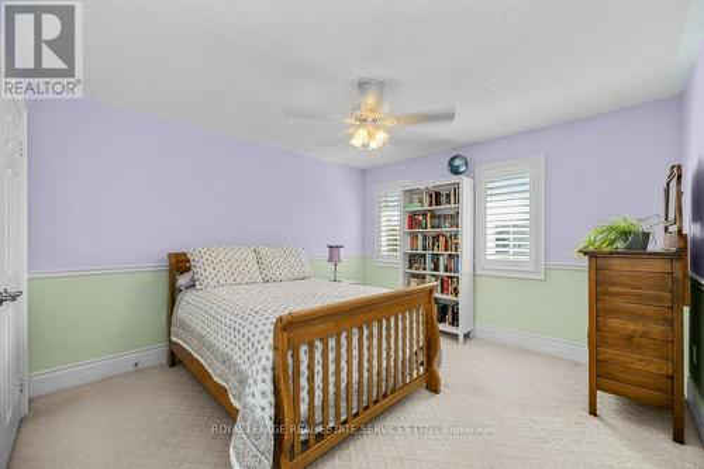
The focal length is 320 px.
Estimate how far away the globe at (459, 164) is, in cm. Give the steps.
Edges: (447, 164), (469, 164)
Actual size ≈ 28.6 cm
Size in the image = 469 - 447 = 22 px
Distance from the camera = focal length · actual size / size in the image = 320 · 28.6 / 22 = 416.0 cm
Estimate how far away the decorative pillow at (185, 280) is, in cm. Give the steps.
Edges: (185, 272), (185, 289)
Actual size ≈ 17.1 cm
Size in the image = 289 - 272 = 17 px
Distance from the camera = focal length · actual size / size in the image = 320 · 17.1 / 17 = 321.9 cm
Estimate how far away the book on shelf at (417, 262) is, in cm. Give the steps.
Edges: (406, 261), (426, 261)
Actual size ≈ 29.7 cm
Size in the image = 426 - 406 = 20 px
Distance from the camera = focal length · actual size / size in the image = 320 · 29.7 / 20 = 475.2 cm
